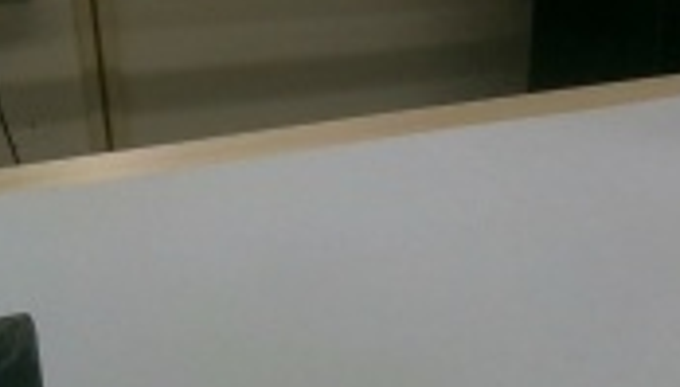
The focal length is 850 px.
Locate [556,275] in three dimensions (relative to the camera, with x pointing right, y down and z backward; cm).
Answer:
(9.1, 3.5, -35.2)

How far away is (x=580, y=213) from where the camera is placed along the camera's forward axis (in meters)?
0.413

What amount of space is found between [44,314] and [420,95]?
1634 millimetres

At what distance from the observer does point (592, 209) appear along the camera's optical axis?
16.41 inches

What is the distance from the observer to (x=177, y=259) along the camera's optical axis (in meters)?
0.357

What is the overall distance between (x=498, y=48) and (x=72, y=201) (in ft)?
5.479

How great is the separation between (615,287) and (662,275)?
0.086 feet

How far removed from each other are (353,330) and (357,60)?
1.505m

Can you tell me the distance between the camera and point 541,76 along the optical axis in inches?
60.06

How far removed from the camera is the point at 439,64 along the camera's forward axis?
6.215ft

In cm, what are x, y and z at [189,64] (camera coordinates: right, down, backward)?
(-27.4, -23.2, -158.9)

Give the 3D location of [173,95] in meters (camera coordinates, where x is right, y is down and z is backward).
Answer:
(-0.305, -0.176, -1.593)

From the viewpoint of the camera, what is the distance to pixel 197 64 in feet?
5.233

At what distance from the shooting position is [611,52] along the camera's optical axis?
1475 mm

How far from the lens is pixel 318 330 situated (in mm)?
308

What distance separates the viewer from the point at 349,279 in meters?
0.343

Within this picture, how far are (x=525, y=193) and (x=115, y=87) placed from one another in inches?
47.84

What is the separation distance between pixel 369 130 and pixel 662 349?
313mm
